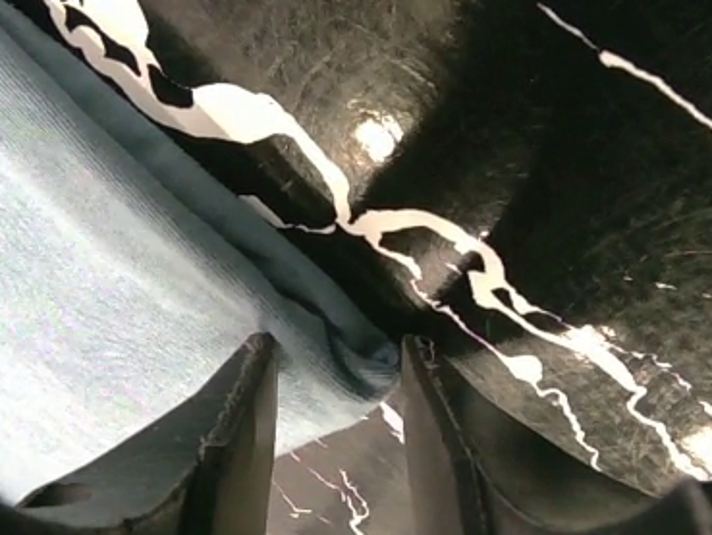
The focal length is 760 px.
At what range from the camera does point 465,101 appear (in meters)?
0.112

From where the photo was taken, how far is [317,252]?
5.77 inches

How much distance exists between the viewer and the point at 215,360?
16.9 centimetres

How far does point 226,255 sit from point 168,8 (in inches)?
1.88

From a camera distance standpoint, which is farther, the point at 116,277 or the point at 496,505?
the point at 116,277

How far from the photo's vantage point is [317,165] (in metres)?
0.133

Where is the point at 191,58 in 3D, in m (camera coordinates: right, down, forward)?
(-0.029, -0.036, 0.131)

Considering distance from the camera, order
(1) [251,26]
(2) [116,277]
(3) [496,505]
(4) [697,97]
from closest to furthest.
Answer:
(3) [496,505]
(4) [697,97]
(1) [251,26]
(2) [116,277]

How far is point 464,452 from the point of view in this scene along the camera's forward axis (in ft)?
0.296

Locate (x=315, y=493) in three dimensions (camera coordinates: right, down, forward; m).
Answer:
(-0.011, 0.061, 0.205)

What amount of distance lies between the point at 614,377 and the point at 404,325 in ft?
0.131

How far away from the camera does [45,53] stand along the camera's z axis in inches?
5.65

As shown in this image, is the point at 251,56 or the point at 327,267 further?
the point at 327,267

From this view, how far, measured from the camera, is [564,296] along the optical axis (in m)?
0.127

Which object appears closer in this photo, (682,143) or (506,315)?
(682,143)

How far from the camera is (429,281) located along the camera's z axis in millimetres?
138

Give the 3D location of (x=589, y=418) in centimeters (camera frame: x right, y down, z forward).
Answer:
(4.4, 2.8, 14.2)

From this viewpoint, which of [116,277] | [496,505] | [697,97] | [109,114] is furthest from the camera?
[116,277]

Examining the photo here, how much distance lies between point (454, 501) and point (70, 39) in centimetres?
11.2

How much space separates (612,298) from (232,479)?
69 mm

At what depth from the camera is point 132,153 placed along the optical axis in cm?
14.8

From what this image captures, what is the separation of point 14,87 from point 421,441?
104mm

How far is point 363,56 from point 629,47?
3.9 centimetres
